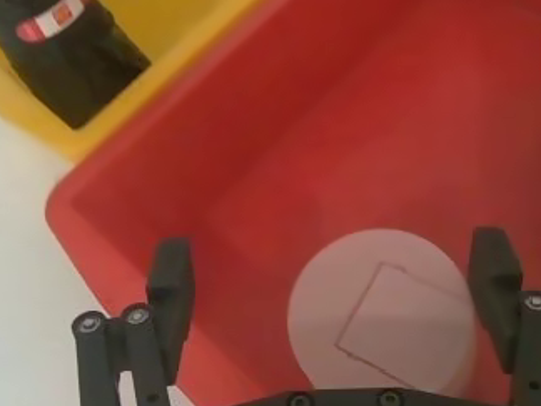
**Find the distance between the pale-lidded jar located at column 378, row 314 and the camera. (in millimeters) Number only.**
174

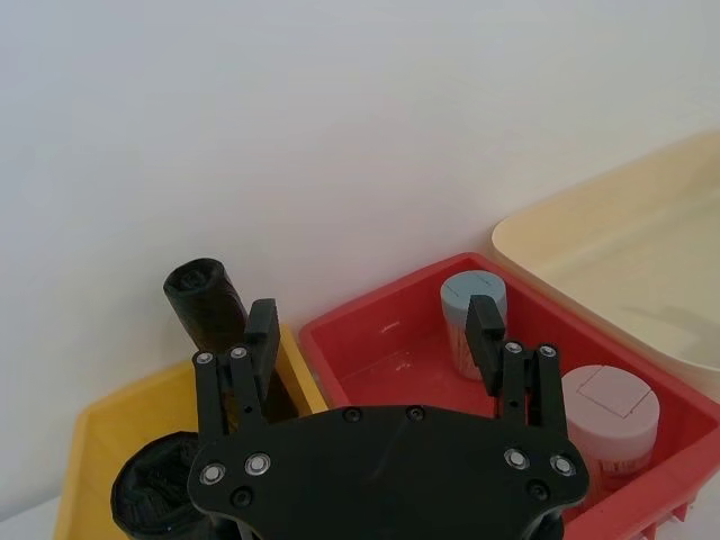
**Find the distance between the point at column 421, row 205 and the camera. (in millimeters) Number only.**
403

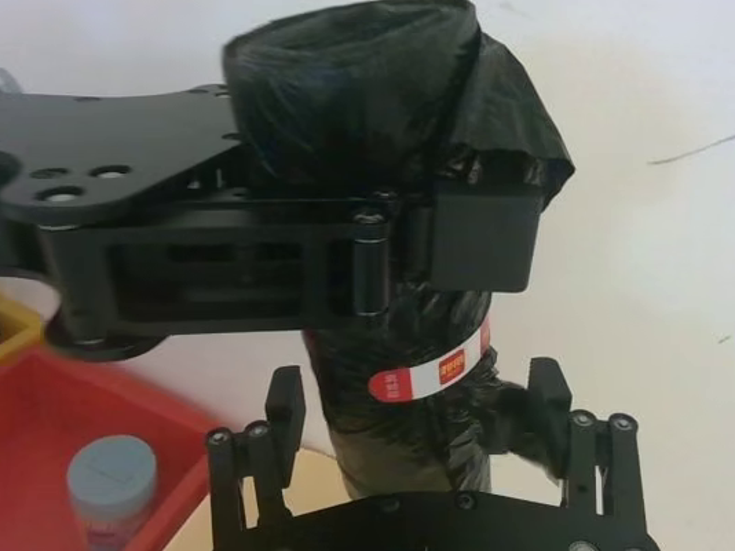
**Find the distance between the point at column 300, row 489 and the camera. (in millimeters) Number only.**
392

